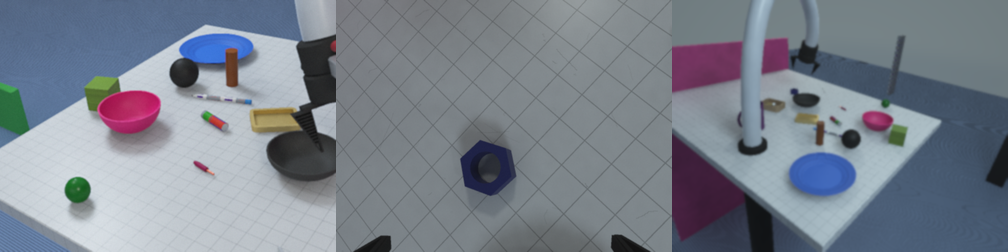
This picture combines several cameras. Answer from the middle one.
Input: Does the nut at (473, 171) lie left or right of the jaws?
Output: left
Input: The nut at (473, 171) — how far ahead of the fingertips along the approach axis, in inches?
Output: 4.8 inches
